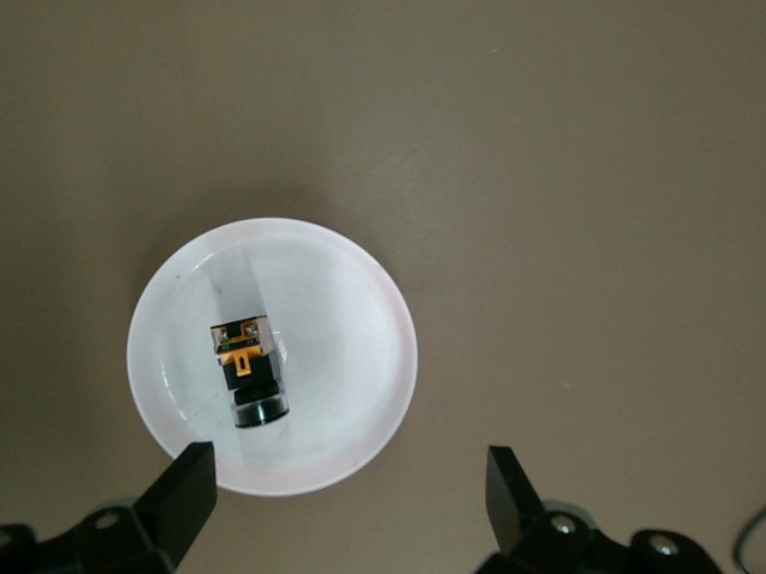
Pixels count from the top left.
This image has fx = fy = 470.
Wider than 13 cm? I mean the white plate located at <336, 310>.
Yes
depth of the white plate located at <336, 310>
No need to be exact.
Approx. 31 cm
